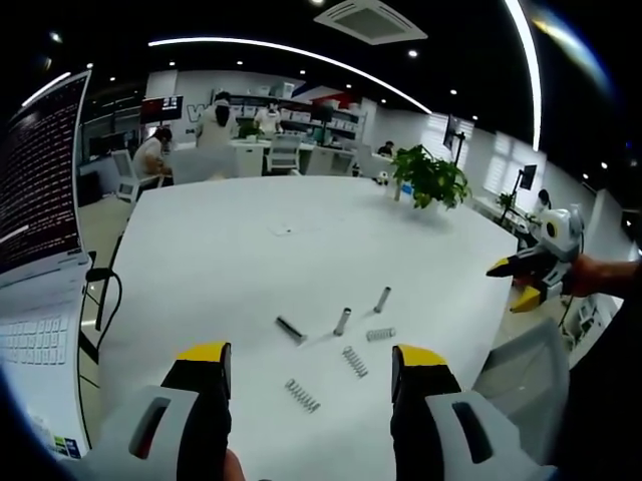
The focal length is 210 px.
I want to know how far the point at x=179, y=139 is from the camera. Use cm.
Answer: 396cm
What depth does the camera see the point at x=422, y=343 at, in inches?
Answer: 13in
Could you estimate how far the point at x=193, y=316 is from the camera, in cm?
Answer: 30cm
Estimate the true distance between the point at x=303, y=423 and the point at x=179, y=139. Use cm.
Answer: 588cm
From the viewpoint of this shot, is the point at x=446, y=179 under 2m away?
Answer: yes
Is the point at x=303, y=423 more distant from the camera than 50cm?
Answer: no
